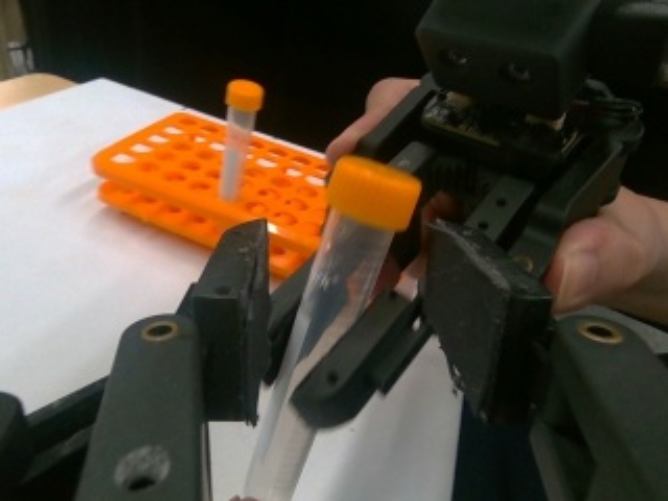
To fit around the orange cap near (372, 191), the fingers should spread 0.014 m.
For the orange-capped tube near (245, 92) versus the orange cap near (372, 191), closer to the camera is the orange cap.
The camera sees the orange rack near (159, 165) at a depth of 0.343 m.
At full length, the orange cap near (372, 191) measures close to 0.020 m.
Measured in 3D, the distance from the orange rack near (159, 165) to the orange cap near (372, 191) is 0.275 m.
